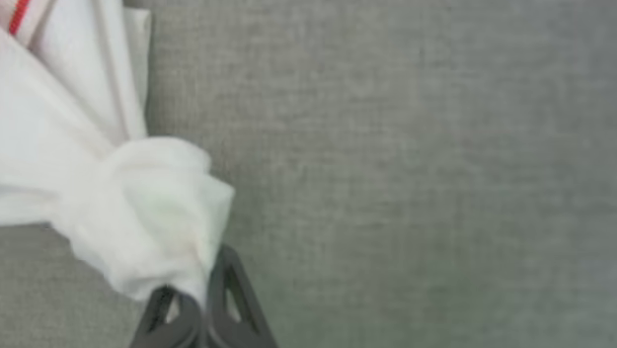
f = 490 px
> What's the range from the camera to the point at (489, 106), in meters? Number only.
0.124
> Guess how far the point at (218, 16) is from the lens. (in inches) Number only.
4.9
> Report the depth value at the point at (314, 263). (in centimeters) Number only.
12.2
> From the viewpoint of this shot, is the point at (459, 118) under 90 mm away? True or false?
false
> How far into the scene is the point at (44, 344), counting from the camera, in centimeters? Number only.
12.4
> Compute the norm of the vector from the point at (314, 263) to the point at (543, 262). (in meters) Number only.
0.052
